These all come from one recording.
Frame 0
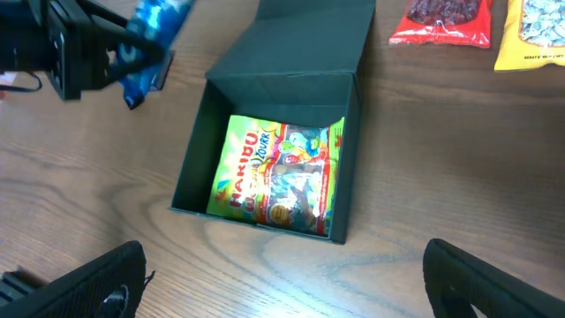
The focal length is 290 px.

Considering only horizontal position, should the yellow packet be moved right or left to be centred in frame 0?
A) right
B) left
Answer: B
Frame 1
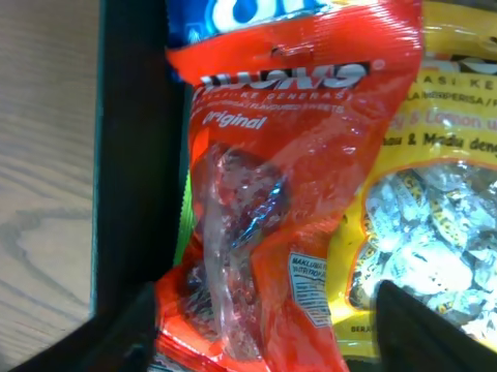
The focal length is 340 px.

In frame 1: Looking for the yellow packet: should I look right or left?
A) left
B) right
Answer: B
